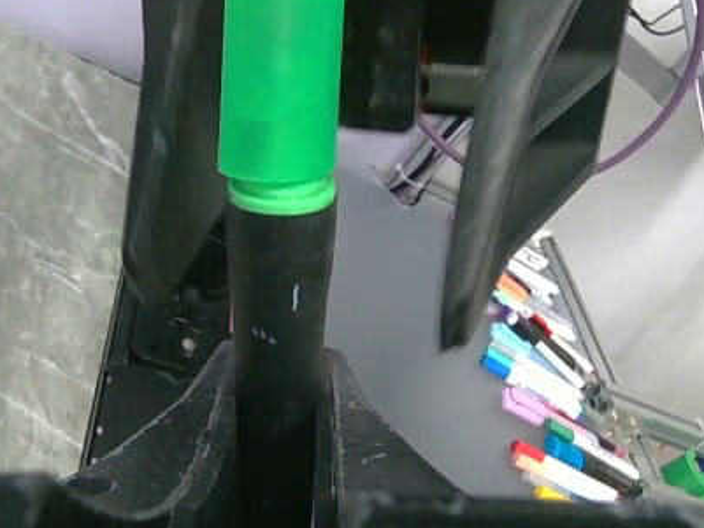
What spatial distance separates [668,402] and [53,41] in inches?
50.00

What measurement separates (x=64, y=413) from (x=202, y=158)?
317mm

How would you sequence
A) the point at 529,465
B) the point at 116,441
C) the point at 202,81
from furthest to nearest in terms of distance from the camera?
the point at 529,465, the point at 116,441, the point at 202,81

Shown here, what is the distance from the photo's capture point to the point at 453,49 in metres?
0.171

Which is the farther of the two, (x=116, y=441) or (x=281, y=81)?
(x=116, y=441)

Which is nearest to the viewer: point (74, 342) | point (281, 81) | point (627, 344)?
point (281, 81)

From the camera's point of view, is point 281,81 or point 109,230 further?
point 109,230

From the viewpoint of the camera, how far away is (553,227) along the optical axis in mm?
1052

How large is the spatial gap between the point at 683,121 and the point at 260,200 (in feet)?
3.276

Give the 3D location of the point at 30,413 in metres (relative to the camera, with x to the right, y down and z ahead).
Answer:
(-0.185, 0.086, 0.383)

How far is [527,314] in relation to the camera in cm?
74.9

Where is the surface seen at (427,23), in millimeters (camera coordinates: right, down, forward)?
(18, -58, 167)

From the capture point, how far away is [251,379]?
106 millimetres

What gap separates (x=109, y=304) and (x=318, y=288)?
401 millimetres

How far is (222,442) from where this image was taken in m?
0.090

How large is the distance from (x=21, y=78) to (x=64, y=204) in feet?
0.497

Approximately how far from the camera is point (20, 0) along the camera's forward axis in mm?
655

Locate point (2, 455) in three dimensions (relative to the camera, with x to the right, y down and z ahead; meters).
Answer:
(-0.189, 0.103, 0.358)

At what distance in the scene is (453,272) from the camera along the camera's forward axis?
10.9 cm

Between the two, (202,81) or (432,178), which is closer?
(202,81)

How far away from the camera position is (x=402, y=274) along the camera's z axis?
0.701 m

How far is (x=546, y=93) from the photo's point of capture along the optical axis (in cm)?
14.1
